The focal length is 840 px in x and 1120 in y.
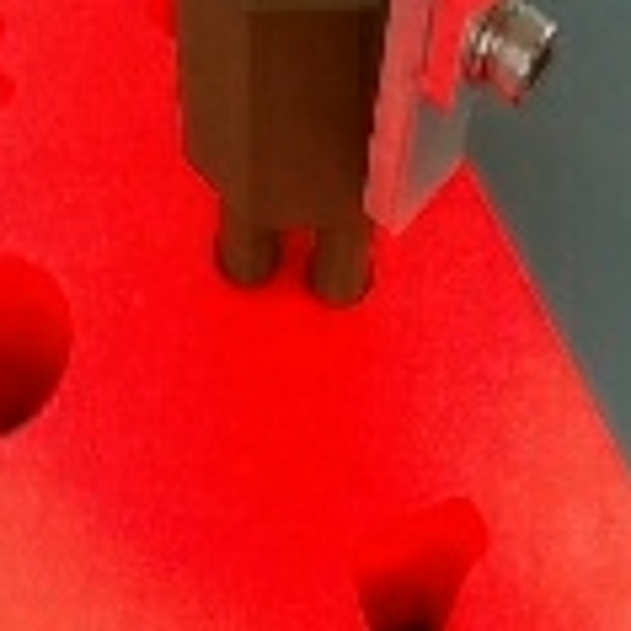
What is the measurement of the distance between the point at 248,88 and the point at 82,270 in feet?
0.214

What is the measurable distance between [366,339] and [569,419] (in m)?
0.041

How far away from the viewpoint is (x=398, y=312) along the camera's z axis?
0.176m

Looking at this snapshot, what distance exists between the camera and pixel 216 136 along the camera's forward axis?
0.139 meters

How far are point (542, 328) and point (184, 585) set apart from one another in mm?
83

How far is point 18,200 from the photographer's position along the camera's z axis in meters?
0.184

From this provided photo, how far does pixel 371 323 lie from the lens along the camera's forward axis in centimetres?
17.4

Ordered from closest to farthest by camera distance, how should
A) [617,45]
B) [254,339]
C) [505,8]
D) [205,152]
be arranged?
[505,8] < [205,152] < [254,339] < [617,45]

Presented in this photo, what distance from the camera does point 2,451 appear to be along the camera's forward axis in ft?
0.513

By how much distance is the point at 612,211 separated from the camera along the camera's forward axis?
25.9cm

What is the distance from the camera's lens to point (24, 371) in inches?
7.72

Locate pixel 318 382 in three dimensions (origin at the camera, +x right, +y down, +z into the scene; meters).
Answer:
(0.000, 0.010, 0.168)

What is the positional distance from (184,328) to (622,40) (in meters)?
0.196

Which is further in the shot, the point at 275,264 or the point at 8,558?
the point at 275,264

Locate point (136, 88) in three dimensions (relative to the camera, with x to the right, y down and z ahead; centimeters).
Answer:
(-4.4, -4.2, 20.1)

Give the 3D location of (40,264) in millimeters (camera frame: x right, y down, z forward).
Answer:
(-59, -8, 176)

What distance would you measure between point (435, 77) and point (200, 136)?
0.153 ft

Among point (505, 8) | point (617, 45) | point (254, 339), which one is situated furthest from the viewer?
point (617, 45)

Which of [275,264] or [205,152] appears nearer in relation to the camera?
[205,152]

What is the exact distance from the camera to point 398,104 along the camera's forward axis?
0.386 feet

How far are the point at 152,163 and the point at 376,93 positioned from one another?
0.076 m

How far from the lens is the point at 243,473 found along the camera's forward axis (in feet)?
0.518

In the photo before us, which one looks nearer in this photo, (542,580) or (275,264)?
(542,580)
